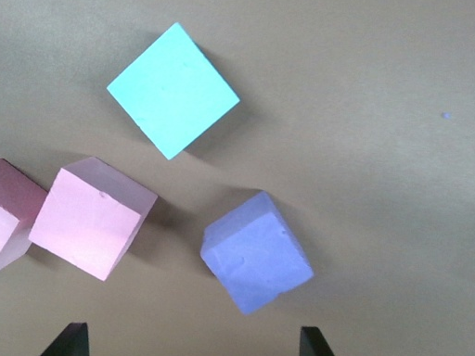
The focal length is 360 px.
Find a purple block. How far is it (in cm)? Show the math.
Location: (256, 250)
Edge pixels: (227, 214), (279, 295)
Size in the image = √((279 - 227)² + (295 - 214)²) = 96 px
Actual size ≈ 7.4 cm
Depth = focal length × actual size / size in the image = 360 × 7.4 / 96 = 27.8 cm
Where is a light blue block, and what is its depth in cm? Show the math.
Location: (173, 90)
Edge pixels: (141, 54), (206, 130)
Size in the image = √((206 - 141)² + (130 - 54)²) = 100 px
Actual size ≈ 6.0 cm
Depth = focal length × actual size / size in the image = 360 × 6.0 / 100 = 21.6 cm
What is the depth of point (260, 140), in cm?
28.8
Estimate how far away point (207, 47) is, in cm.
27.0
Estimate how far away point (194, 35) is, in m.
0.27
